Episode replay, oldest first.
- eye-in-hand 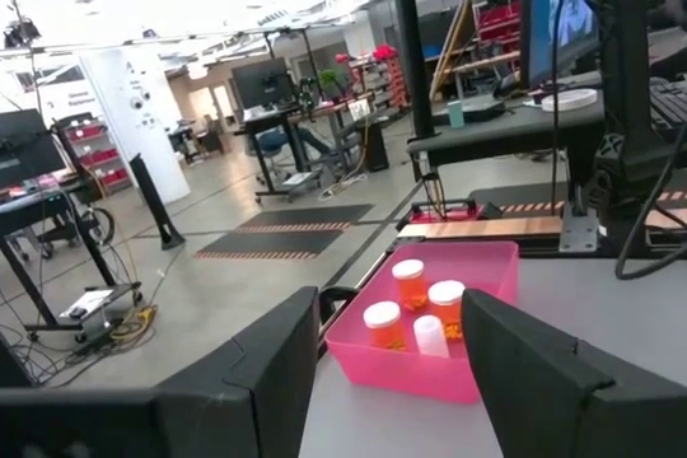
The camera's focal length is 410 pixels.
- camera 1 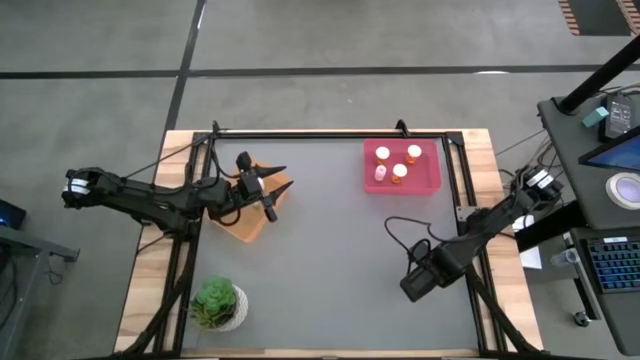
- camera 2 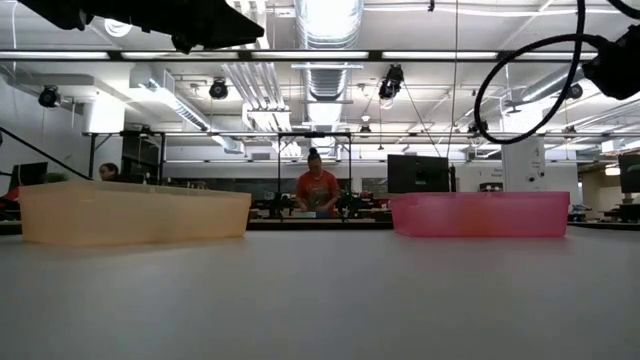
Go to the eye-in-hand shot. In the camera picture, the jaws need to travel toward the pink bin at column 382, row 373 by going down.
